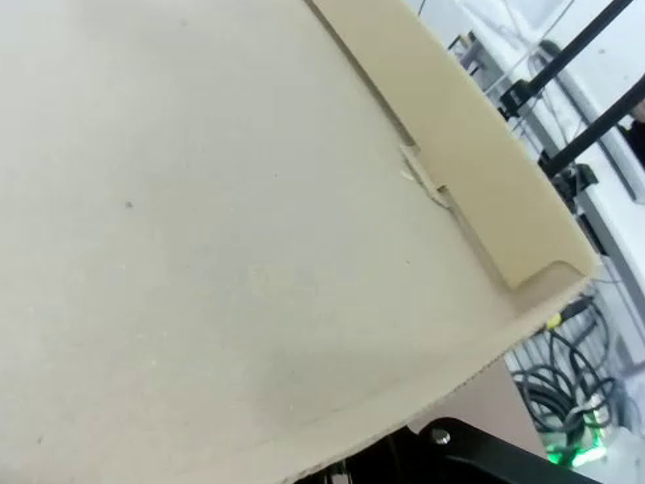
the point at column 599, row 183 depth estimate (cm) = 85.1
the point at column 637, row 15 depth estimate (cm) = 164.2
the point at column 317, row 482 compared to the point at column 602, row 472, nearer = point at column 317, row 482
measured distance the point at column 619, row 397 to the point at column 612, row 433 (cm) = 27.1
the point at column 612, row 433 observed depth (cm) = 45.9
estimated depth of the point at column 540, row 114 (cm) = 91.6
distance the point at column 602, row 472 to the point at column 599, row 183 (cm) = 61.8
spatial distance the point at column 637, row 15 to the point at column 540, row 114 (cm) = 141.1
